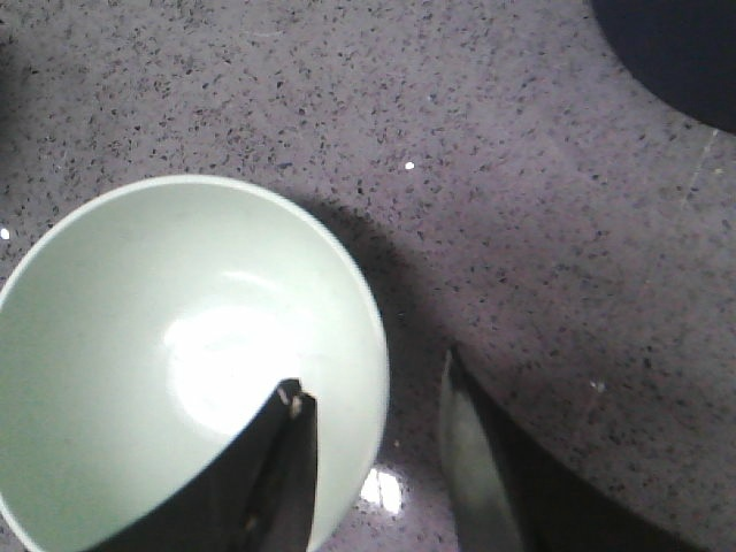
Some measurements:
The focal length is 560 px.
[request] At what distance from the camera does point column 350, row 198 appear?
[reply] From the viewpoint of this photo, point column 350, row 198 is 23.8 centimetres away.
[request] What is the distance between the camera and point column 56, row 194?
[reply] The estimated depth of point column 56, row 194 from the camera is 25.0 centimetres.
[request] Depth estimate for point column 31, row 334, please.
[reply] Point column 31, row 334 appears at a camera distance of 18.9 centimetres.
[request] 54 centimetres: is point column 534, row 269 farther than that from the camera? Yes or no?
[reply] No.
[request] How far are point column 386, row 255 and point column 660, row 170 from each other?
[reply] The 3D distance between point column 386, row 255 and point column 660, row 170 comes to 11.4 centimetres.
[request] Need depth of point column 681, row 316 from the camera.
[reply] Point column 681, row 316 sits 21.8 centimetres from the camera.
